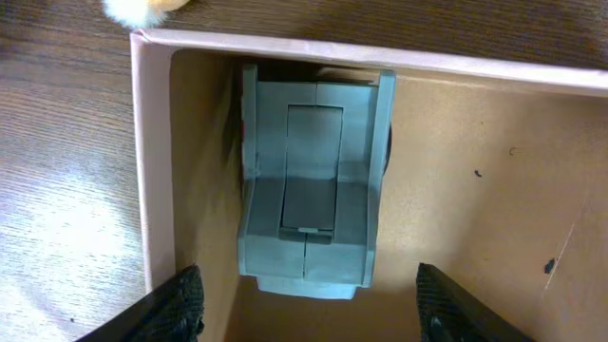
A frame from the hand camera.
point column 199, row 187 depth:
11 cm
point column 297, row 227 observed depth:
12 cm
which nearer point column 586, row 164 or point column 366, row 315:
Point column 586, row 164
